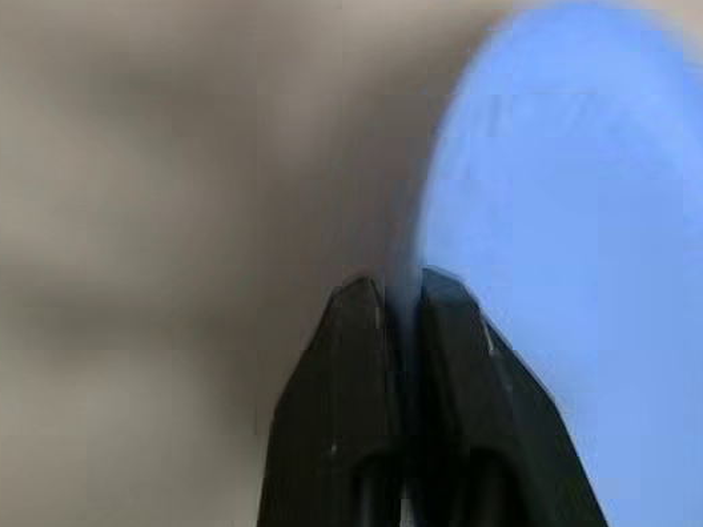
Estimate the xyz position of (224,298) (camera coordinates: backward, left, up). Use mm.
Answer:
(-112, 27, -8)

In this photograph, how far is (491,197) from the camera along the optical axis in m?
0.123

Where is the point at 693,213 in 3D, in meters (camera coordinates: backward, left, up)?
(-0.181, -0.117, 0.017)

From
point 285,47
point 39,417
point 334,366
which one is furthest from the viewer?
point 285,47

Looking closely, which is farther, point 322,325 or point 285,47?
point 285,47

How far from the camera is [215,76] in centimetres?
12.3

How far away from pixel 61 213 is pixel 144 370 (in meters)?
0.036

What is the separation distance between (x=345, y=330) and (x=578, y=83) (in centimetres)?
11.8

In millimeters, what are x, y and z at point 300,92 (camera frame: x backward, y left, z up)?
(-133, 13, 44)

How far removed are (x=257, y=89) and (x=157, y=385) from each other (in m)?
0.073

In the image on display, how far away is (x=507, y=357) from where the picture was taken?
7.1cm

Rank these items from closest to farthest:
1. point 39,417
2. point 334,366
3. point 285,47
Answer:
1. point 334,366
2. point 39,417
3. point 285,47

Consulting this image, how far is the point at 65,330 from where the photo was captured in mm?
99

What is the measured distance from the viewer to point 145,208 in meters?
0.110

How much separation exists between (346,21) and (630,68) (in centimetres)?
9.0

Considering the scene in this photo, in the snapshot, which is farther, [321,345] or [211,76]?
[211,76]

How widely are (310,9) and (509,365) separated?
11.2cm

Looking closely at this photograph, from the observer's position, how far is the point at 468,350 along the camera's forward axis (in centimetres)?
7.0

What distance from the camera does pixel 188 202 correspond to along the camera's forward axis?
11.4 cm

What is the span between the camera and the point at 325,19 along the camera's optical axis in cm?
14.0

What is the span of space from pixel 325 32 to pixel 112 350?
0.318 feet

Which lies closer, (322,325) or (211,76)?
(322,325)

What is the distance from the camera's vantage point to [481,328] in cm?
7.3
